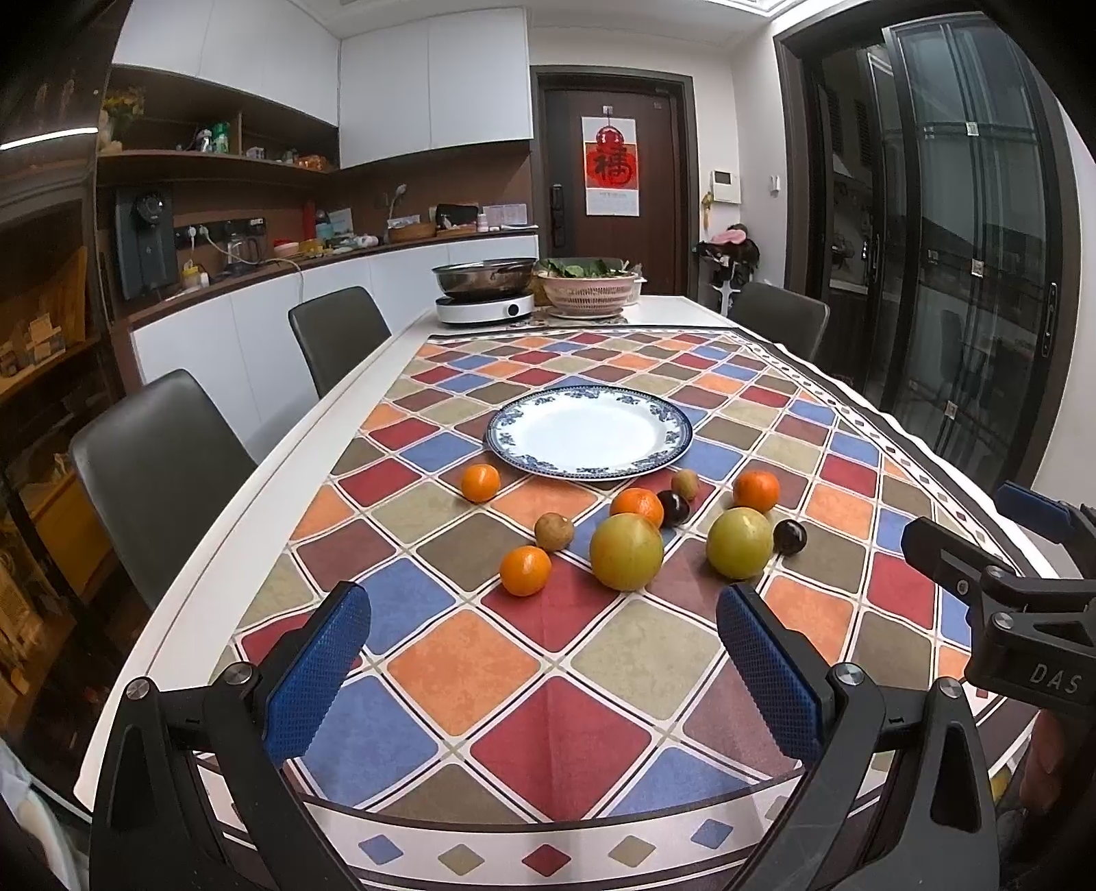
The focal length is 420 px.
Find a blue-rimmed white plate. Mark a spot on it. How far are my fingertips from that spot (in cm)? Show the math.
Where the fingertips would meet: pixel (542, 576), depth ~ 13.1 cm
Blue-rimmed white plate: pixel (595, 431), depth ~ 45.7 cm
Ahead = object depth - fingertip depth = 45.7 - 13.1 = 32.6 cm
Right of the fingertips ~ 5.7 cm
Down from the fingertips ~ -7.3 cm
Straight-line distance = sqrt(ahead**2 + right**2 + down**2) = sqrt(32.6**2 + 5.7**2 + (-7.3)**2) = 33.9 cm
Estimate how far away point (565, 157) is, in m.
2.035
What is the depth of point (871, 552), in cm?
26.6
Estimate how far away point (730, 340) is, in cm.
80.6
